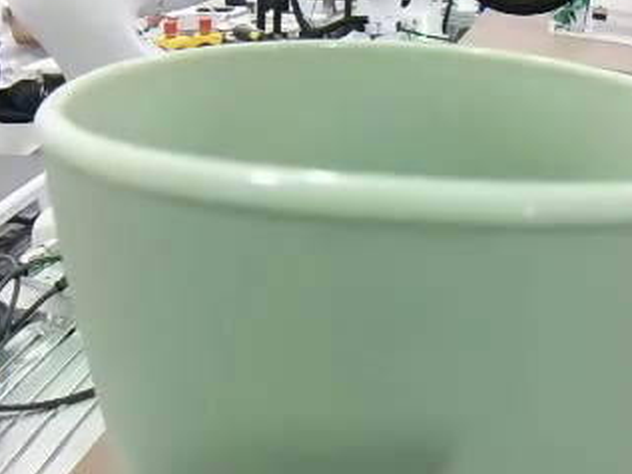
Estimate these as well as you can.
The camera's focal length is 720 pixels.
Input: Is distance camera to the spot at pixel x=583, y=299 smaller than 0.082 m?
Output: yes
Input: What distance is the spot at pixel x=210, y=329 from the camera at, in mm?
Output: The spot at pixel x=210, y=329 sits about 61 mm away.
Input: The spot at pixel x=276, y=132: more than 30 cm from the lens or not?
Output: no
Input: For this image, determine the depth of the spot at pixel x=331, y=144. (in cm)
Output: I'd estimate 12.7 cm.
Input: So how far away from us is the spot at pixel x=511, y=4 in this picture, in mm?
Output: 611 mm, roughly.
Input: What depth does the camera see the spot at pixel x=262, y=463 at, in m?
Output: About 0.066 m from the camera.
